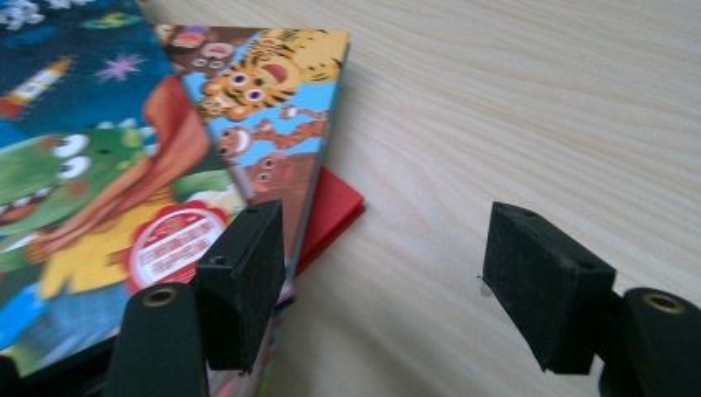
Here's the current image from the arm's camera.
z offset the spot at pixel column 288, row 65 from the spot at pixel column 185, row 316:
12.1cm
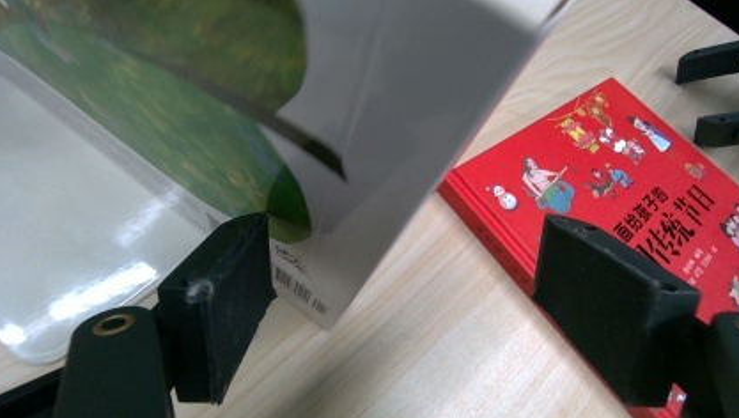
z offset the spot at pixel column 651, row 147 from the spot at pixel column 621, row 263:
16.1cm
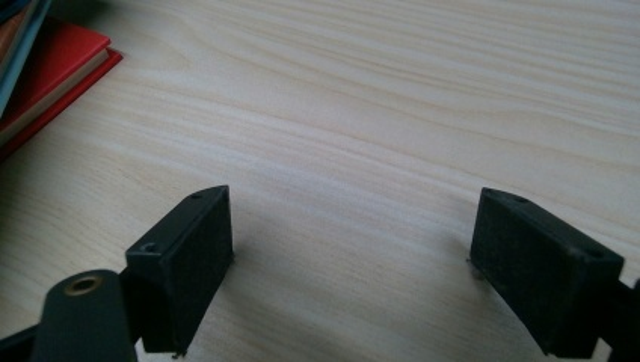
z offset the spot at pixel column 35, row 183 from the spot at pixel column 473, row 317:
2.2cm
